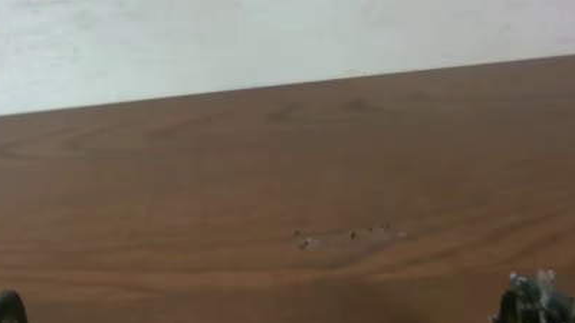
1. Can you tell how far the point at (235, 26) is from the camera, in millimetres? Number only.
578
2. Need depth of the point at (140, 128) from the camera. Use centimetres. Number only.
54.8
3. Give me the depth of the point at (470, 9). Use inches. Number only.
23.0
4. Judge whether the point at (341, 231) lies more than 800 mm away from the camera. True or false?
false
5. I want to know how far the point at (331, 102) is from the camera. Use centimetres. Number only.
56.6
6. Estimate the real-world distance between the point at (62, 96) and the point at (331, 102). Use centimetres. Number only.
36.5
